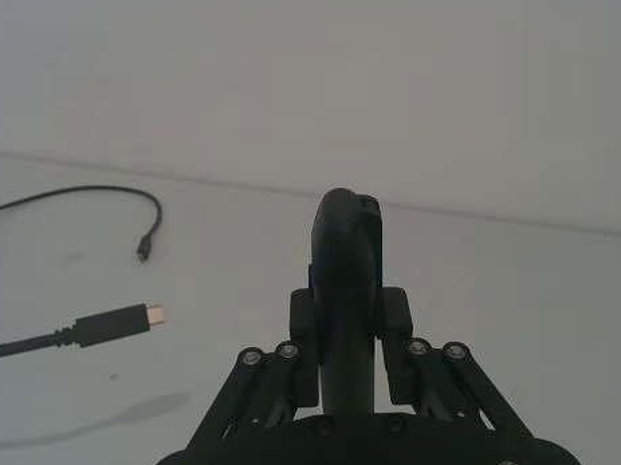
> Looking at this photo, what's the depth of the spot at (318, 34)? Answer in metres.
~0.550 metres
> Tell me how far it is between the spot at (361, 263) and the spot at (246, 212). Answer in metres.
~0.448 metres
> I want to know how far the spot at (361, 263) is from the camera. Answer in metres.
~0.155 metres
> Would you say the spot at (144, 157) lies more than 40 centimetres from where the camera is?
yep
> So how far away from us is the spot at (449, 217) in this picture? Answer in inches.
~23.7 inches
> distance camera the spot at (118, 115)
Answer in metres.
~0.673 metres
